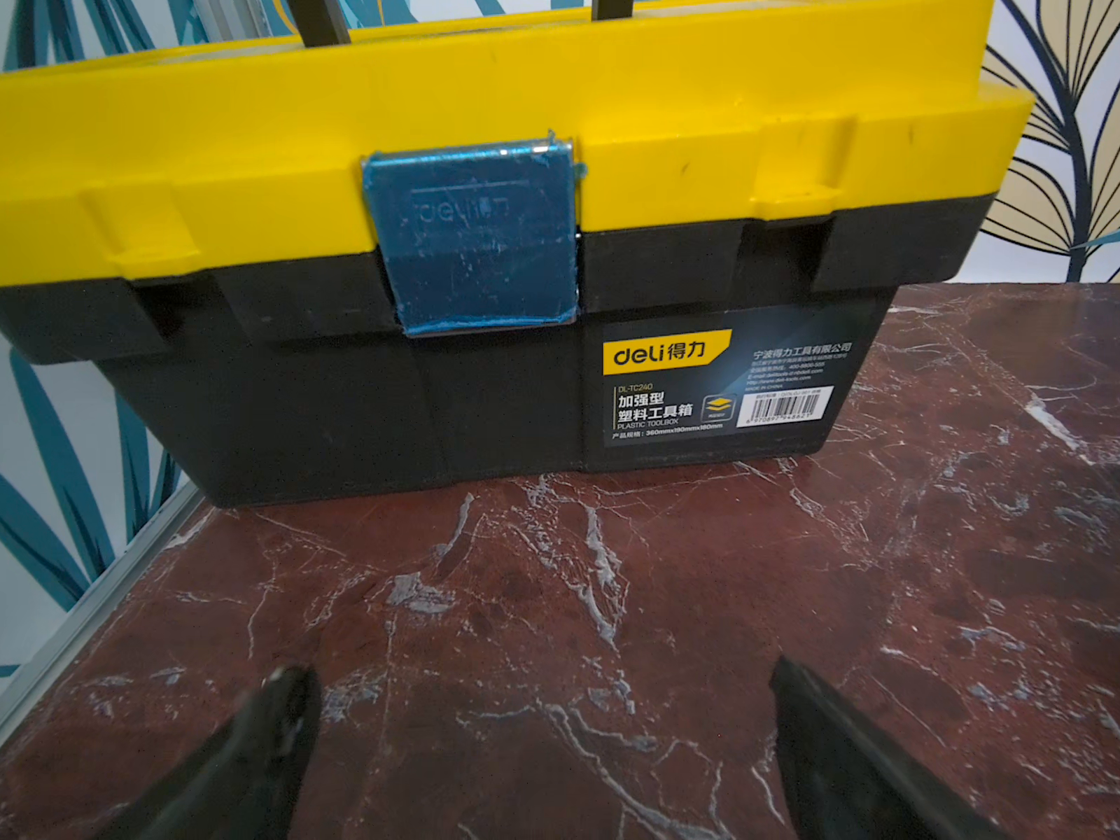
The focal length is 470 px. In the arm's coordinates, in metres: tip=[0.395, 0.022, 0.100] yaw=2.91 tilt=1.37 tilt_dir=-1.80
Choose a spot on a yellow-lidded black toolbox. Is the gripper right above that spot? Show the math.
Yellow-lidded black toolbox: at (454, 219)
Spot straight below the gripper: (552, 819)
Gap right in the image ≈ -0.026 m
Gap up in the image ≈ 0.110 m
Image right, in the arm's axes = (cos(yaw), sin(yaw)) = (cos(2.91), sin(2.91)) = (-0.973, 0.230)
Image up, in the arm's axes = (-sin(yaw), cos(yaw)) = (-0.230, -0.973)
Move = gap right × image right + gap up × image up = -0.026 × (-0.973, 0.230) + 0.110 × (-0.230, -0.973) = (0.000, -0.113) m
Goal = tip + move = (0.395, 0.022) + (0.000, -0.113) = (0.395, -0.091) m
Distance to move = √(0.000² + (-0.113)²) = 0.113 m
Lined up (within 0.02 m)? 0.113 ≥ 0.02, so no
